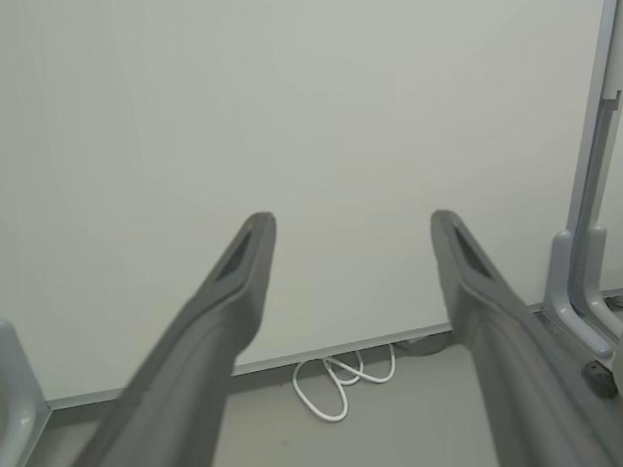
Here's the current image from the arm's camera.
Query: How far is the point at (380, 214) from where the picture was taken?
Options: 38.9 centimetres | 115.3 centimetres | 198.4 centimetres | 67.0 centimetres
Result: 67.0 centimetres
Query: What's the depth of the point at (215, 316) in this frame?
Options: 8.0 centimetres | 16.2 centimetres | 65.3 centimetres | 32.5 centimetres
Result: 8.0 centimetres
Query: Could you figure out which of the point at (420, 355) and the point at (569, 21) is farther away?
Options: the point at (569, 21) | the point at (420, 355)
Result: the point at (420, 355)
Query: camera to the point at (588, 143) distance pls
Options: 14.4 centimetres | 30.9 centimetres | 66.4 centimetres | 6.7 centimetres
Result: 66.4 centimetres
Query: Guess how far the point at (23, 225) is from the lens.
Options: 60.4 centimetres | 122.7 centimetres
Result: 60.4 centimetres
